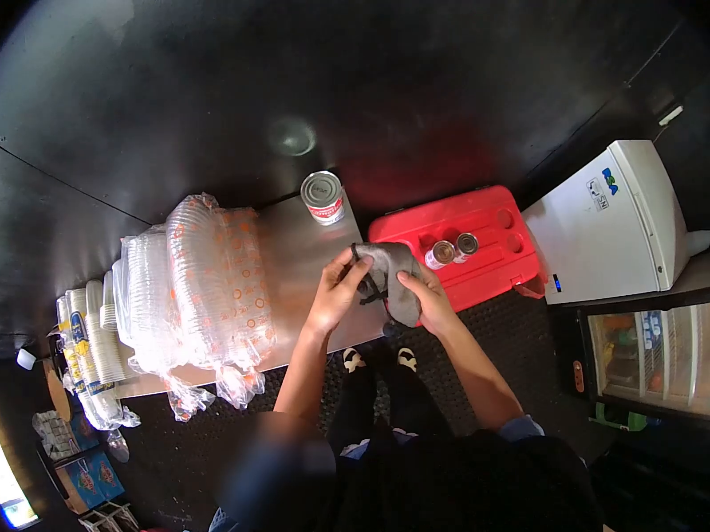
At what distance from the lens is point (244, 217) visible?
1.671 ft

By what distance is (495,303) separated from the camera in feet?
4.209

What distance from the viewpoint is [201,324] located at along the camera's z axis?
0.369 m

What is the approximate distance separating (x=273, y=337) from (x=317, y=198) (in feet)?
0.896

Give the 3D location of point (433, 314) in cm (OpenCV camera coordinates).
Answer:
(10.4, 6.4, 34.7)

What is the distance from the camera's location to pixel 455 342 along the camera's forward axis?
35.3 centimetres

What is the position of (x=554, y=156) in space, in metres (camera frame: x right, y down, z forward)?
(0.766, -0.427, 0.778)

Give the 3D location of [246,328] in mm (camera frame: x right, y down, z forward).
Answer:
(-195, 111, 452)

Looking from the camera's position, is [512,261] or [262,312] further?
[512,261]

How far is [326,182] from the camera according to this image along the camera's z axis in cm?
47.7

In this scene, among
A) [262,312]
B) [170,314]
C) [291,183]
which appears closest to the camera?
[170,314]

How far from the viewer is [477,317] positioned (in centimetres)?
127.9

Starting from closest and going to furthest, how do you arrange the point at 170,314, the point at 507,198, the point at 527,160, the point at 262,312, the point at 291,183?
the point at 170,314, the point at 262,312, the point at 291,183, the point at 527,160, the point at 507,198

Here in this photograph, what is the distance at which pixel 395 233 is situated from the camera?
907mm

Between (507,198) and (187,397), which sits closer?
(187,397)

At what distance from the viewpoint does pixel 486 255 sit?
909 millimetres

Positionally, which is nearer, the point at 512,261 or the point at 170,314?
the point at 170,314

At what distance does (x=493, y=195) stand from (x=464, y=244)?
1.052ft

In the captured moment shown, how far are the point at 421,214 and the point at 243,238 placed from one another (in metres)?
0.639

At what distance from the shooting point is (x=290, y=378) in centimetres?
34.1

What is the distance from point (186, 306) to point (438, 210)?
0.844 meters

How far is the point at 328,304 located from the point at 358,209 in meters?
0.548

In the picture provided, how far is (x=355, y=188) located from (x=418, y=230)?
1.012ft
